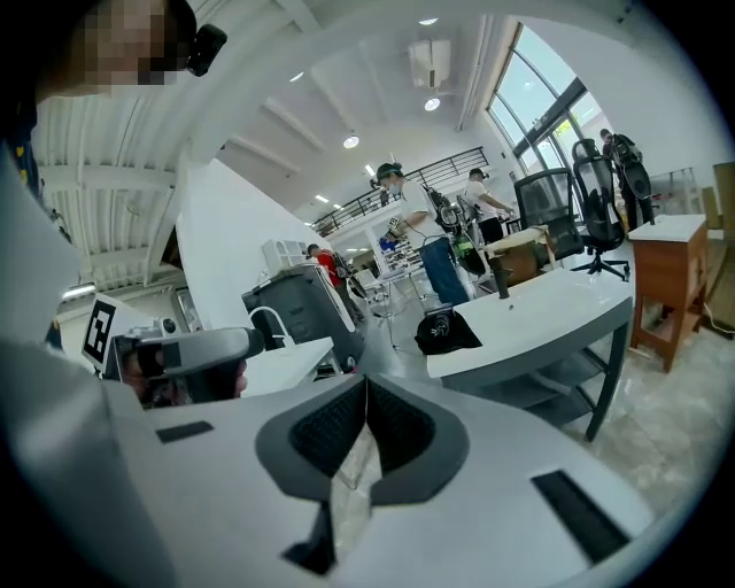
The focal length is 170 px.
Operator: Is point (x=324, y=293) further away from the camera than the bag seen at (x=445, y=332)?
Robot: Yes
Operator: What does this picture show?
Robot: A fisheye view over a gripper's jaws shows a bright, high-ceilinged room with tables, office chairs and several people, some wearing backpacks.
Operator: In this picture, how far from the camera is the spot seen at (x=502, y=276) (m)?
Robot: 0.59 m
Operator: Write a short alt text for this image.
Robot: Wide-angle gripper view of people working among desks and chairs in a large white room.
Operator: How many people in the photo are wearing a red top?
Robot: One
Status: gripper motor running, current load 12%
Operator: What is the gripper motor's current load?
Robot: 12%
